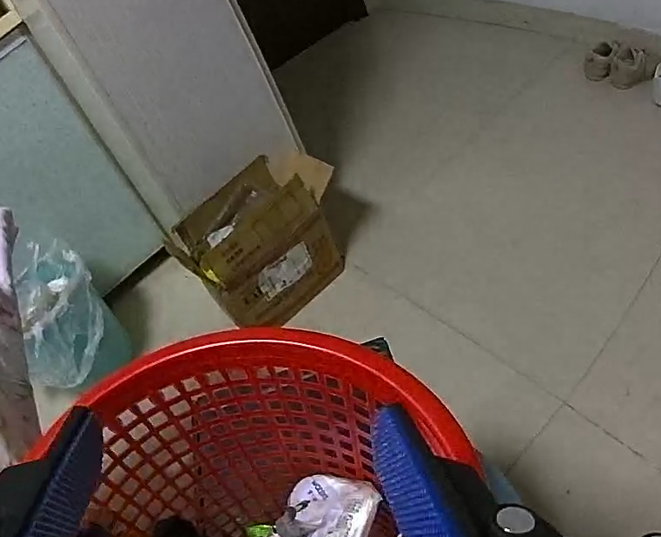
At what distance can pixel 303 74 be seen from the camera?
190.4 cm

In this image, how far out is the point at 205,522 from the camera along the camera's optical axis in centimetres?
27.9

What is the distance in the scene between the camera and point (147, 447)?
245 millimetres

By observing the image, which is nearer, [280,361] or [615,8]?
[280,361]

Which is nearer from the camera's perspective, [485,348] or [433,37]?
[485,348]

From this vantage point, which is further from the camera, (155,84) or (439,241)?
(439,241)

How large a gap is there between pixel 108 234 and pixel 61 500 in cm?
126.3

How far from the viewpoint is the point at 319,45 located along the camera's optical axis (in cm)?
205.8

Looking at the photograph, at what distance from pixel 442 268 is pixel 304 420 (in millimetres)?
884

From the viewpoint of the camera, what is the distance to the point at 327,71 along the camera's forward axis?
1.87 m

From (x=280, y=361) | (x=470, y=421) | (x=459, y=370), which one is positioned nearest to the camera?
(x=280, y=361)

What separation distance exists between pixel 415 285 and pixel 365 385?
894mm

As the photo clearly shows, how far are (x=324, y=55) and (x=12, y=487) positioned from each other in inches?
82.44

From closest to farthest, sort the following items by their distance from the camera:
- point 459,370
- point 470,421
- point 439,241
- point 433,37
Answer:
point 470,421 → point 459,370 → point 439,241 → point 433,37

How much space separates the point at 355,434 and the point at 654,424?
2.473 ft

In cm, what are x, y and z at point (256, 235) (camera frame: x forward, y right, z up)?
(100.1, -13.8, 6.2)

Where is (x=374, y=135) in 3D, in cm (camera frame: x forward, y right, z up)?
(149.6, 13.3, 37.6)

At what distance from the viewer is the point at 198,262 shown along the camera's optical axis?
1.01m

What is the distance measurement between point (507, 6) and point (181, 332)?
61.34 inches

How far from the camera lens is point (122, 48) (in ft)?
2.69

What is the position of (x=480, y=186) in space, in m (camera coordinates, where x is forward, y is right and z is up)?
(1.235, 0.362, 0.194)

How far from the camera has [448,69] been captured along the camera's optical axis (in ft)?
5.38

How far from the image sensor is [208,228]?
1.07 m
